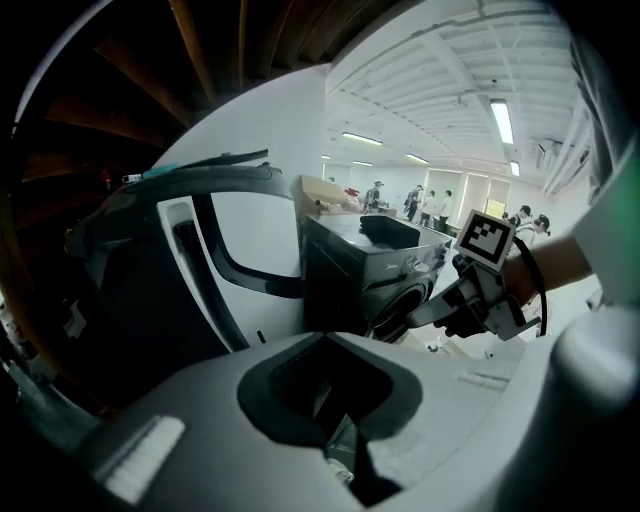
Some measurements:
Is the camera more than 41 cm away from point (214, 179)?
no
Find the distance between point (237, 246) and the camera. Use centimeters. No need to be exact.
33 cm
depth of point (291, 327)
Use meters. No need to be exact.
0.57 m
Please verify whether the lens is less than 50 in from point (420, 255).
yes
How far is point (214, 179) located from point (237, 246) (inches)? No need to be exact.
6 in
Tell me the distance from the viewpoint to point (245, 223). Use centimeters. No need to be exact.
33 cm
